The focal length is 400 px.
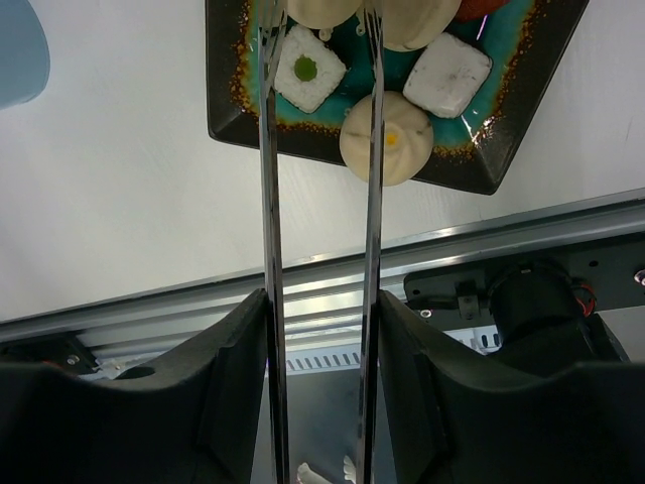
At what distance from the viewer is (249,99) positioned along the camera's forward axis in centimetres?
26.6

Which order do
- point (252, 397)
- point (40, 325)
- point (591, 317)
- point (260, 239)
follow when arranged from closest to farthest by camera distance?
point (252, 397), point (591, 317), point (260, 239), point (40, 325)

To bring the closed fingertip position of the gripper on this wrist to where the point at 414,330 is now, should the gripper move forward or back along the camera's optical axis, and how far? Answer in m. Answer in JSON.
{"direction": "back", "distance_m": 0.050}

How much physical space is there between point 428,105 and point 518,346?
16.0 cm

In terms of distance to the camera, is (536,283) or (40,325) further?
(40,325)

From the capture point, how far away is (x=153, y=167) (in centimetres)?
33.0

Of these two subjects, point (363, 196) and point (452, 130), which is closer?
point (452, 130)

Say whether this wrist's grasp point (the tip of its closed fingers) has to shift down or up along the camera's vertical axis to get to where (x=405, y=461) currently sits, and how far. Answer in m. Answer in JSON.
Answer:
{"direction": "down", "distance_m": 0.034}

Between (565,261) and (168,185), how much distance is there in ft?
1.093

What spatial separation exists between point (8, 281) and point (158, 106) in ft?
1.029

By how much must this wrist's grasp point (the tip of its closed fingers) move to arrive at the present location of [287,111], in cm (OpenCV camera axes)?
(-2.5, -11.1, 12.0)

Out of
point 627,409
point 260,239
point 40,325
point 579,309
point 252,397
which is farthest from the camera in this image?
point 40,325

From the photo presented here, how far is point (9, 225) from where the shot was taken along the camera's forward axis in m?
0.392

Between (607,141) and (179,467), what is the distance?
12.27 inches

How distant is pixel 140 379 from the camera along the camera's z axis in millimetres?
67

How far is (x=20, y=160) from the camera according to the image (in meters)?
0.345

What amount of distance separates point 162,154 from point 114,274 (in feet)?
0.541

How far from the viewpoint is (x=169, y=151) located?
1.045 ft

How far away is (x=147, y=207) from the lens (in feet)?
1.161

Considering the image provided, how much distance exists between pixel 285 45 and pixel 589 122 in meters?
0.203

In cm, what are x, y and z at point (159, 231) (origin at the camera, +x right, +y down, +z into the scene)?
(-15.6, -1.4, 36.8)

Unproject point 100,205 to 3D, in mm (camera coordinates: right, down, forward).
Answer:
(-208, -38, 360)

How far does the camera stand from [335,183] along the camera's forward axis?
31.3 cm

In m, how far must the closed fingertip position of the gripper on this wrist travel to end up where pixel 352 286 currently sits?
0.226

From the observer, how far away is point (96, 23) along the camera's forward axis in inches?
10.57

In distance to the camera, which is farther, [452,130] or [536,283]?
[536,283]

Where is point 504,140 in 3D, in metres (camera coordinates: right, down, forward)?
(0.116, -0.069, 0.255)
